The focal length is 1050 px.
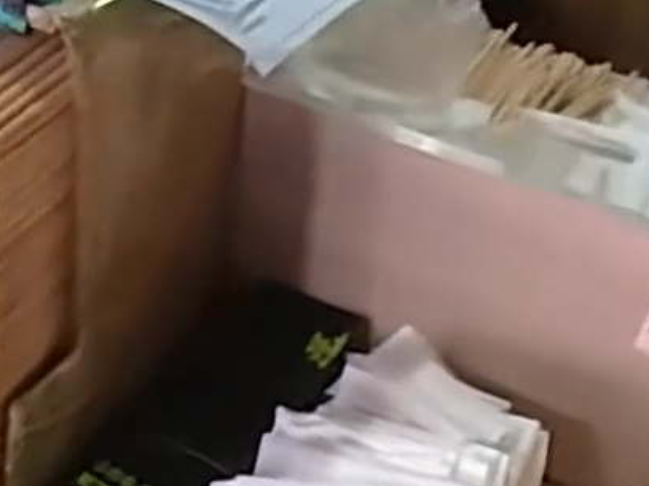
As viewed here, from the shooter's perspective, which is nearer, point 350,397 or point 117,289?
point 117,289

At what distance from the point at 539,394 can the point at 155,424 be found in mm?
244

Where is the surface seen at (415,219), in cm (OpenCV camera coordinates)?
(5.6, -1.5, 65.5)

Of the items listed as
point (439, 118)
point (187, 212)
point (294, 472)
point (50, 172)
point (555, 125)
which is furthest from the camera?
point (439, 118)

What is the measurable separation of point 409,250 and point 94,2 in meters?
0.28

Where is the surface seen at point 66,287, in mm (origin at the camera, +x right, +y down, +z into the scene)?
(-132, 23, 535)

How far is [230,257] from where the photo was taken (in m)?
0.70

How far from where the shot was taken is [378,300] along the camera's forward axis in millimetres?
690

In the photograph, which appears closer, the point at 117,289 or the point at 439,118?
the point at 117,289

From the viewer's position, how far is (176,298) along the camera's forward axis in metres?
0.64

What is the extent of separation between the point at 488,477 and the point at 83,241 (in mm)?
232

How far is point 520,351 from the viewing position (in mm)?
679

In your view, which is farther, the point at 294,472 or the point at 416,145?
the point at 416,145

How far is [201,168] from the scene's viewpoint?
0.63 meters

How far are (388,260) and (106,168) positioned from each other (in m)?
0.22

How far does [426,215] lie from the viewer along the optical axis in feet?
2.15

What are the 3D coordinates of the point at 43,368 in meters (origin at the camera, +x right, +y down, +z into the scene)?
(-0.143, 0.064, 0.534)

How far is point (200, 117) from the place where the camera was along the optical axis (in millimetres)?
605

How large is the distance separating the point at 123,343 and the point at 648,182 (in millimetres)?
410

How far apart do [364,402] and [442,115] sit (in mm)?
330

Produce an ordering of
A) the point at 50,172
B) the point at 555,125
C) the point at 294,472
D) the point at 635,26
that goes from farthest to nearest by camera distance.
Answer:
the point at 635,26 → the point at 555,125 → the point at 294,472 → the point at 50,172

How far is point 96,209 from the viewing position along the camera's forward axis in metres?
0.52

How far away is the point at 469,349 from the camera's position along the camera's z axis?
2.230ft
